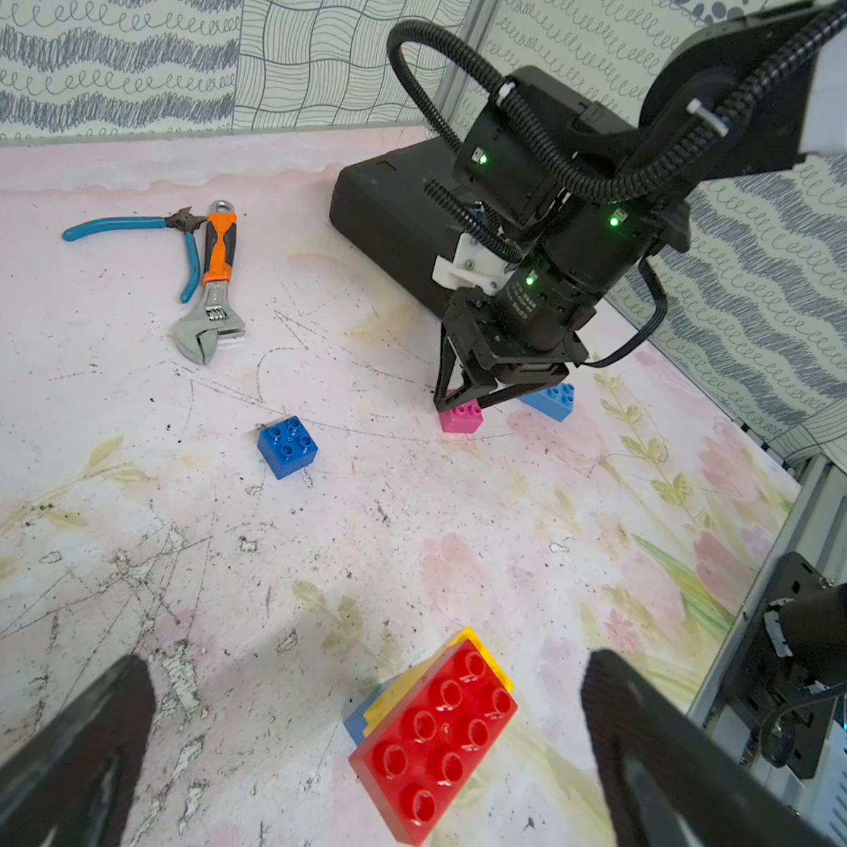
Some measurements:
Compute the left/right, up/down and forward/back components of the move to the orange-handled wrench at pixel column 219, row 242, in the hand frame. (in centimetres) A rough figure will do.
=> left by 14 cm / up by 2 cm / forward by 40 cm
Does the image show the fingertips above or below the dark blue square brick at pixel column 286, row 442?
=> below
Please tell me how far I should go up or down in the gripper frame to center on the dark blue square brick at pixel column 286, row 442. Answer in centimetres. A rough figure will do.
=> down by 8 cm
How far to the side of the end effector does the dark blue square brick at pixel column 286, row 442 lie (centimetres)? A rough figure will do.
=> left by 6 cm
